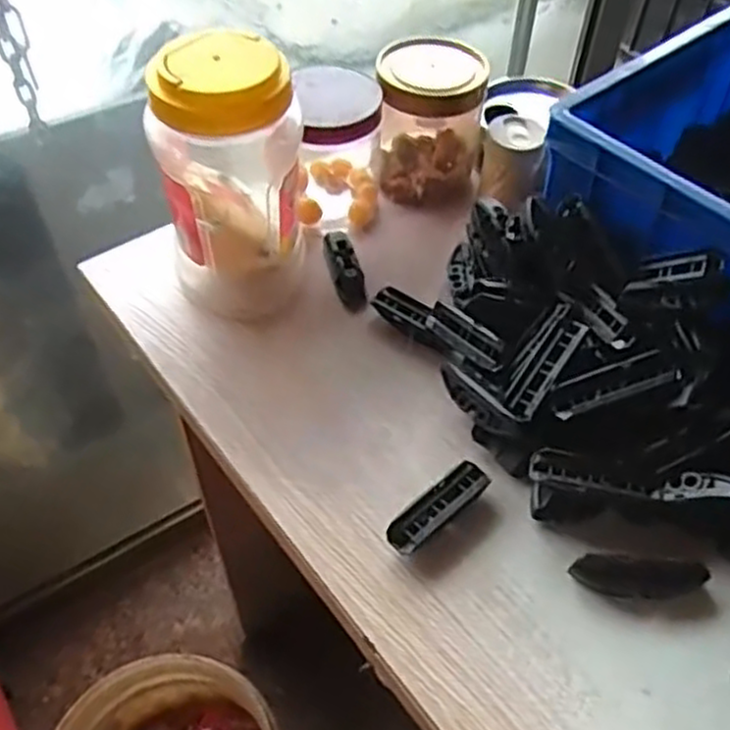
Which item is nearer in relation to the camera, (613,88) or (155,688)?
(613,88)

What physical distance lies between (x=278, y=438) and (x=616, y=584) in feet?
0.721

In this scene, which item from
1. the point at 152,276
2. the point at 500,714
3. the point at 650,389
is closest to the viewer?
the point at 500,714

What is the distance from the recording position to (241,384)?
510 mm

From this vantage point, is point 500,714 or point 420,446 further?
point 420,446

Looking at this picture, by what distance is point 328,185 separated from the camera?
0.631 meters

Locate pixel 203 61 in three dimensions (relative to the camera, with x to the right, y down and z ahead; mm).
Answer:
(-97, -182, 445)

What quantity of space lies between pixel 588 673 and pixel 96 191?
3.001 feet

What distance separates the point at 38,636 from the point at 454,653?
928mm

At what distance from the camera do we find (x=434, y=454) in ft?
1.526

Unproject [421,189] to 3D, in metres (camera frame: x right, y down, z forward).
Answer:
(0.046, -0.144, 0.611)

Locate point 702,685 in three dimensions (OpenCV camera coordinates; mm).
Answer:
(174, 165, 383)

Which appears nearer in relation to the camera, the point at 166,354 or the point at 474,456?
the point at 474,456

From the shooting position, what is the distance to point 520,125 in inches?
22.48

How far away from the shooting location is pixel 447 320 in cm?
50.2

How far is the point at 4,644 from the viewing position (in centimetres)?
108.4

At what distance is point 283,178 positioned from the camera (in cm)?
48.4

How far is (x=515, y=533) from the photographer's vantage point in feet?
1.413

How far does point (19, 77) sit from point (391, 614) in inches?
30.31

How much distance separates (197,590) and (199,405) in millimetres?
801

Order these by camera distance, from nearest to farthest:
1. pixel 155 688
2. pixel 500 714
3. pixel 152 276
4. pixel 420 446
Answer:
1. pixel 500 714
2. pixel 420 446
3. pixel 152 276
4. pixel 155 688

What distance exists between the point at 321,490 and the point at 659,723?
219mm

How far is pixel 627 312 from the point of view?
447 millimetres
